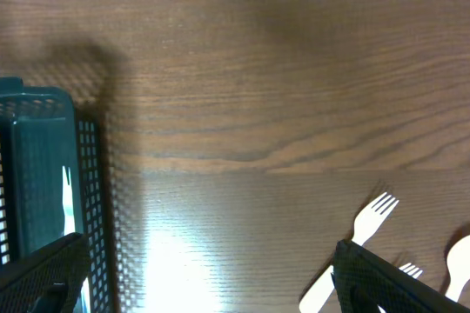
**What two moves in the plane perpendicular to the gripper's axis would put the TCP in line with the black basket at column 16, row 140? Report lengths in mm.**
You'd move 216 mm left and 44 mm down.

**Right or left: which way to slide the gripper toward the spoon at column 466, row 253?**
The spoon at column 466, row 253? right.

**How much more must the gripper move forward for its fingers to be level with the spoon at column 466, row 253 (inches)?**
Approximately 6.4 in.

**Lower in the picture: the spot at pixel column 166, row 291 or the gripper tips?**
In the picture, the spot at pixel column 166, row 291 appears lower than the gripper tips.

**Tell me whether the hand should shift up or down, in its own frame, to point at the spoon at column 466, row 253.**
It's down.

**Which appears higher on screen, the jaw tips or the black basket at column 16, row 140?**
In the picture, the black basket at column 16, row 140 appears higher than the jaw tips.

